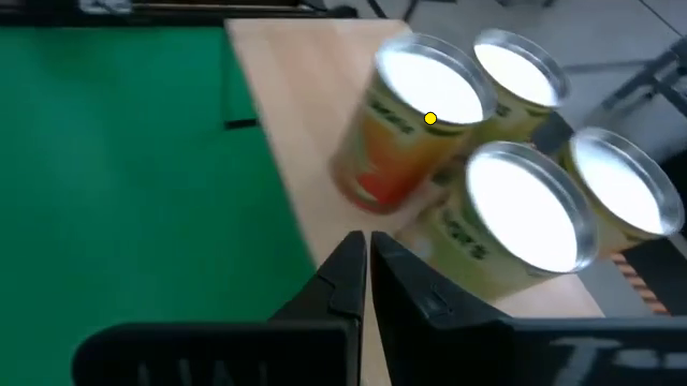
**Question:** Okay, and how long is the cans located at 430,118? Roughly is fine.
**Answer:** Physically, the cans located at 430,118 is about 5 inches in length.

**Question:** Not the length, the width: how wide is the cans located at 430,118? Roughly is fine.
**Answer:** The cans located at 430,118 is roughly 2 inches across.

